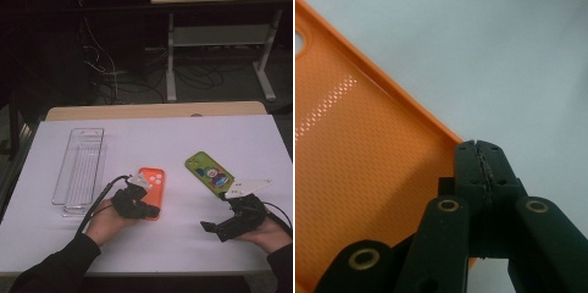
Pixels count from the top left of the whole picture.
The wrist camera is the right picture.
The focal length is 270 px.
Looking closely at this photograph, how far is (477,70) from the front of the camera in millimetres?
135

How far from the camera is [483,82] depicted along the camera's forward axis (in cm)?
13.3

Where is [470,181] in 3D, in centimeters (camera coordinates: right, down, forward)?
(0.8, 1.0, 7.7)

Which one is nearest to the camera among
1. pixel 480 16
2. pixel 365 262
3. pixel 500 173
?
pixel 365 262

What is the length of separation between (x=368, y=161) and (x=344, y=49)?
0.045 meters

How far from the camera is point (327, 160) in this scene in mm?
88

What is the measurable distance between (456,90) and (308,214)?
0.081 meters

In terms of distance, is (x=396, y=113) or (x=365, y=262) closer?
(x=365, y=262)

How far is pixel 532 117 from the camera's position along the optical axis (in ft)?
0.433

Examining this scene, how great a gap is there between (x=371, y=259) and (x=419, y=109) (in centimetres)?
6.2

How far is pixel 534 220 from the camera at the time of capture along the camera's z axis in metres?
0.063

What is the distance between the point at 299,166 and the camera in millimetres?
86

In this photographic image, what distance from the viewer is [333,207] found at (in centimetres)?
8.5

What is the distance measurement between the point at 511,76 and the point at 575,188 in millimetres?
65

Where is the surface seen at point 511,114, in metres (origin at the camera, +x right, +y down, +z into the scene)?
(0.035, -0.016, 0.130)

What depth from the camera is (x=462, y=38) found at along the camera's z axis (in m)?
0.140

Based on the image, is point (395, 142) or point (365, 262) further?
point (395, 142)
